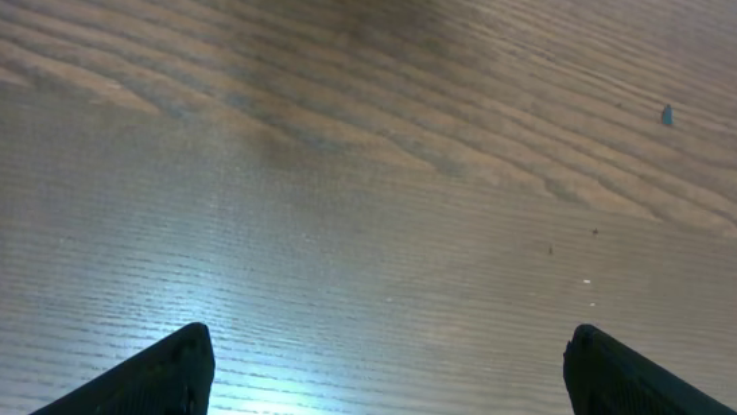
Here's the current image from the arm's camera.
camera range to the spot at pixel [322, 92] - 255mm.
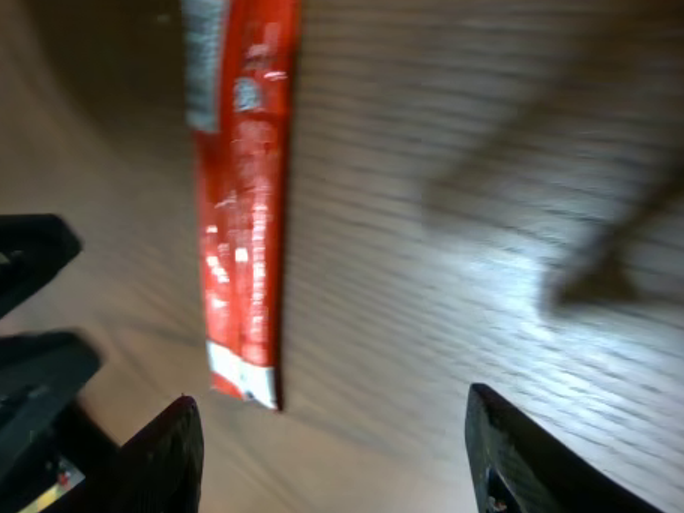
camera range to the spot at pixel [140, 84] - 153mm.
